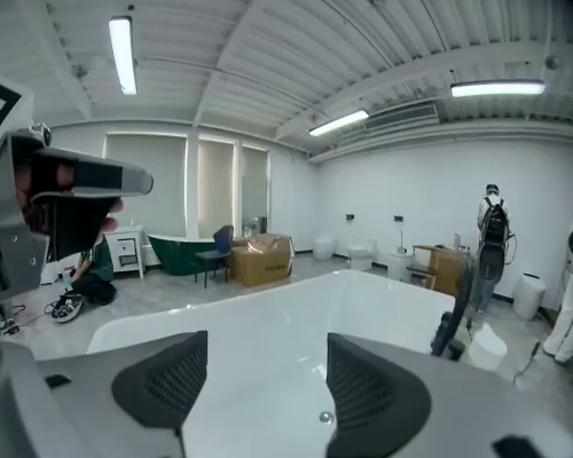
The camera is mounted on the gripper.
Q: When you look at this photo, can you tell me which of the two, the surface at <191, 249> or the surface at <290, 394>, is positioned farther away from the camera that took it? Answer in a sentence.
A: Of the surface at <191, 249> and the surface at <290, 394>, the more remote from the camera is the surface at <191, 249>.
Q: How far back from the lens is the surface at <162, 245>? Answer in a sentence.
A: The surface at <162, 245> lies at roughly 2.26 meters from the camera.
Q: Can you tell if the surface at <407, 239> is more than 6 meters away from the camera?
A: No.
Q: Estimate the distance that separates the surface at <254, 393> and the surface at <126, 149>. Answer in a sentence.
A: Between the surface at <254, 393> and the surface at <126, 149>, the distance is 4.04 meters.
